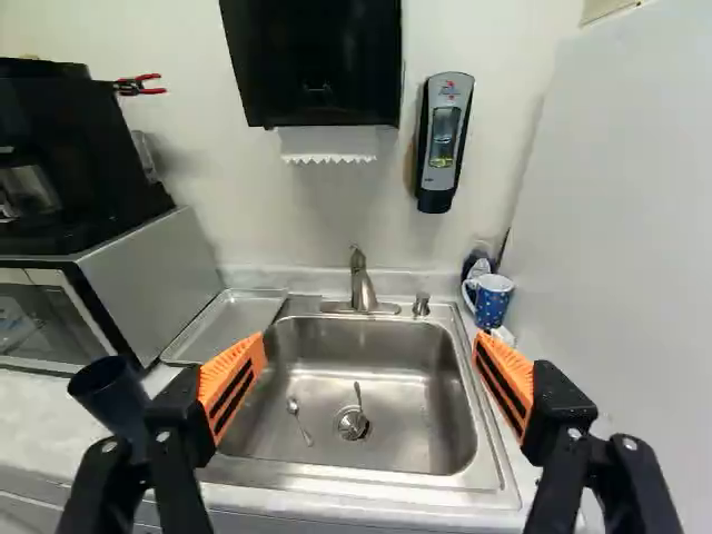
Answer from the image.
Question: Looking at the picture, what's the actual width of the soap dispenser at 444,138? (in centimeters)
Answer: around 11.0 cm

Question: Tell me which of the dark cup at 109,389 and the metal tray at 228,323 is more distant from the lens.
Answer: the metal tray

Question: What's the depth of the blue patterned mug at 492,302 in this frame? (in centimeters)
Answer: around 69.4 cm

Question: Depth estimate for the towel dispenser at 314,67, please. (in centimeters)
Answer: around 44.7 cm

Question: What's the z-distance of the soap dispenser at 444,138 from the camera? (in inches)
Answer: around 23.6 in

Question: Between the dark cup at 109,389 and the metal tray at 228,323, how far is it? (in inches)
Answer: around 14.9 in

